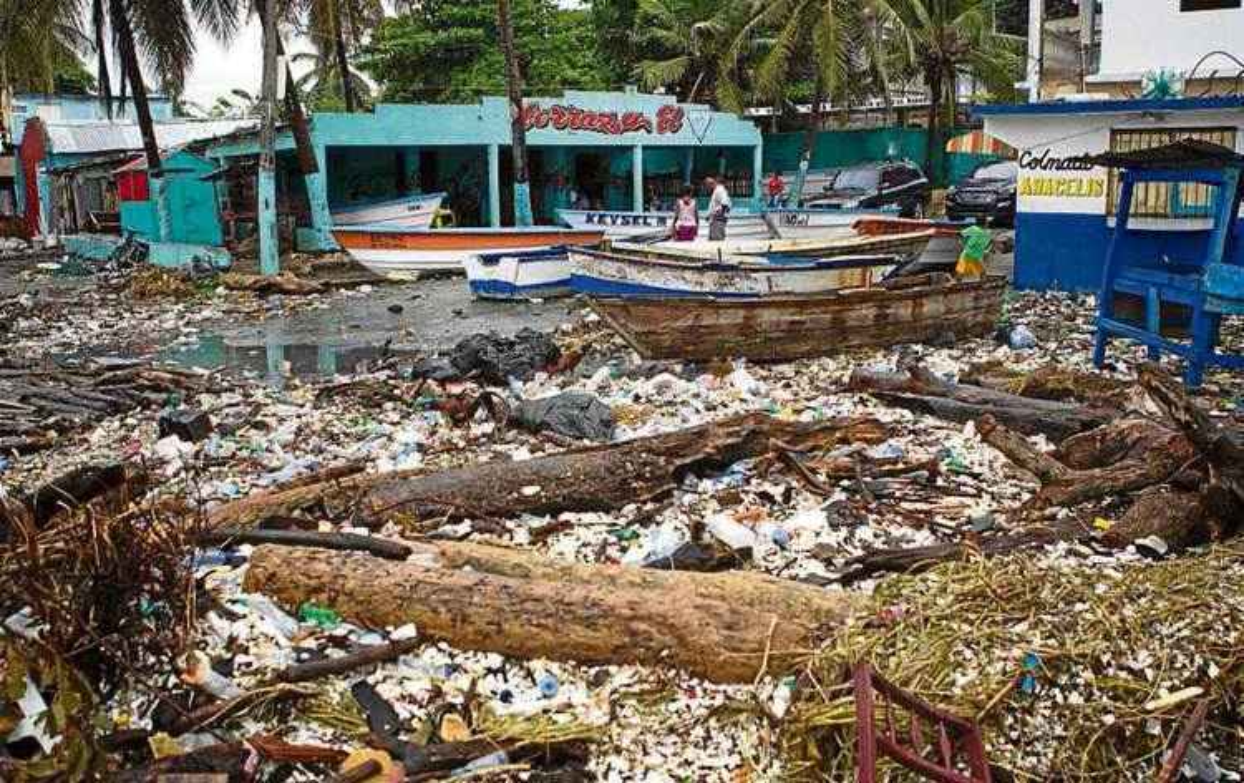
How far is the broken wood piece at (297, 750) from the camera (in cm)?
349.0
